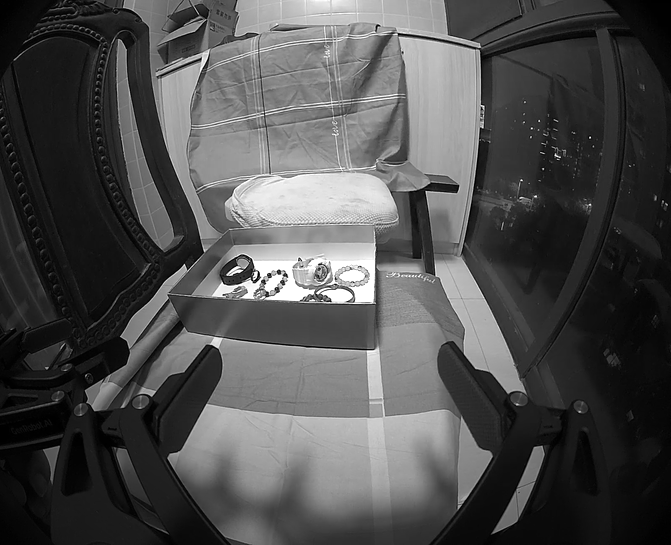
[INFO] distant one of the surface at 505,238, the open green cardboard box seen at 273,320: the surface at 505,238
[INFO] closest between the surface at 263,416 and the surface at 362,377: the surface at 263,416
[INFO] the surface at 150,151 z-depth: 31 cm
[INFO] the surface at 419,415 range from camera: 22 cm
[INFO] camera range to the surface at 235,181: 93 cm
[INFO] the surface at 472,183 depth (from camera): 105 cm
